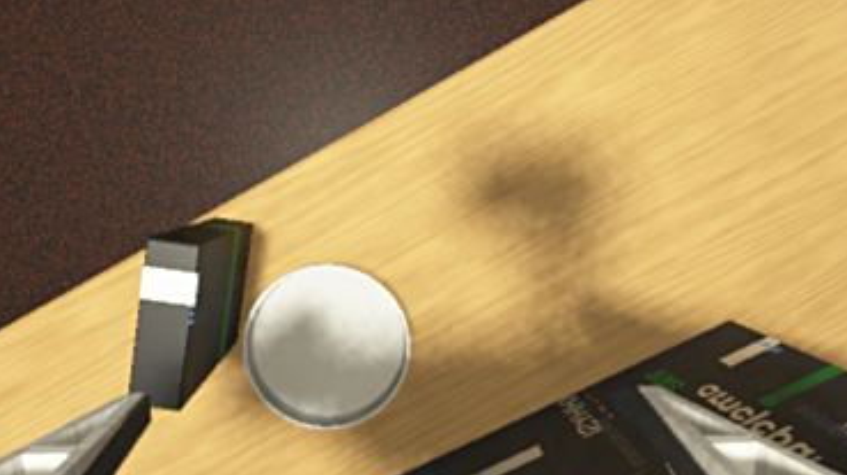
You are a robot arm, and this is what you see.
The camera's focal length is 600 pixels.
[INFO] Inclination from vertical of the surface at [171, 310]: 90 deg
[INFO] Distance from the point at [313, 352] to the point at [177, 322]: 9.0 centimeters
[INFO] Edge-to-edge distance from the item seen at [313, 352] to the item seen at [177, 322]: 0.4 centimeters
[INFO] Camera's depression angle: 82 deg
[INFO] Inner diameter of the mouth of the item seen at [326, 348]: 6.9 centimeters
